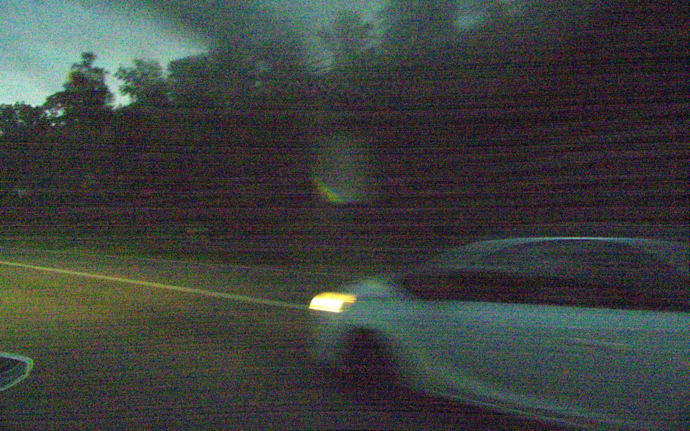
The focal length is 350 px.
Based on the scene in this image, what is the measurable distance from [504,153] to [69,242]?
26136 millimetres

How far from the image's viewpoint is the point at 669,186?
1035 cm

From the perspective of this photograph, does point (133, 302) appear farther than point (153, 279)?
No

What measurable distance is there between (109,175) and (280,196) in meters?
19.2

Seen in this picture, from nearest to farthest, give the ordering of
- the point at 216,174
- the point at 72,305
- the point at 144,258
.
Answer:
the point at 72,305, the point at 144,258, the point at 216,174

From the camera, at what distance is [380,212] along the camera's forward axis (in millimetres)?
15268

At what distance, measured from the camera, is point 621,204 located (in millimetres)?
11131

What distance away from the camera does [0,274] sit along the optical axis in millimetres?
10726

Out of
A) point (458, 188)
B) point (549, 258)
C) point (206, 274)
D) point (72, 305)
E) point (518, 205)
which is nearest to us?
point (549, 258)

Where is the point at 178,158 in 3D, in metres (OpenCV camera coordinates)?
(-11.36, -4.14, 23.98)

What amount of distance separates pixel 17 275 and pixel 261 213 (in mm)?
10268

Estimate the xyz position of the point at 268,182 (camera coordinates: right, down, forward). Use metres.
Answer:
(-4.19, -2.08, 19.15)

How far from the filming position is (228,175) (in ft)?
69.0

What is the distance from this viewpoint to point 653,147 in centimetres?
1066

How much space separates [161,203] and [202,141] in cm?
544

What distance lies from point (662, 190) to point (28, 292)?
54.6ft

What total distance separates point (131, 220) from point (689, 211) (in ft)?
100

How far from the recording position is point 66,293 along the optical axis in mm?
7605

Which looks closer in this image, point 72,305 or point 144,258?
point 72,305

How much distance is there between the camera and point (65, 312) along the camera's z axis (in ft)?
19.7

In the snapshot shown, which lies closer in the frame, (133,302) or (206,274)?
(133,302)

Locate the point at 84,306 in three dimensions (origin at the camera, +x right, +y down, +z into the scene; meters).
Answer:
(-4.76, 1.48, 6.42)

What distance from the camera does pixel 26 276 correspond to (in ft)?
33.5
